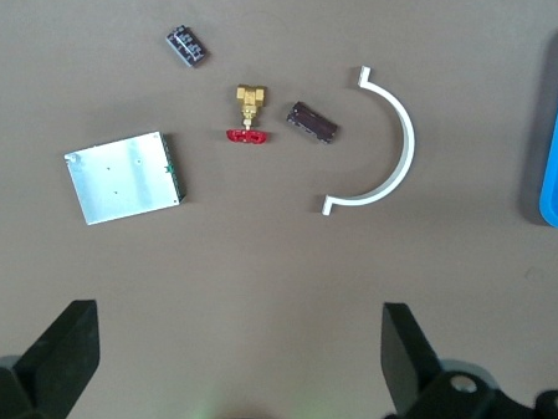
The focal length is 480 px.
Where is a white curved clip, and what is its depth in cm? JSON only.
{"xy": [408, 151], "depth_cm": 61.5}
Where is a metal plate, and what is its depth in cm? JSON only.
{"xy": [123, 178], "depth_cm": 62.0}
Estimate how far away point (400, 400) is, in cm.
12.7
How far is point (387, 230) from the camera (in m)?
0.66
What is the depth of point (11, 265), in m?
0.69
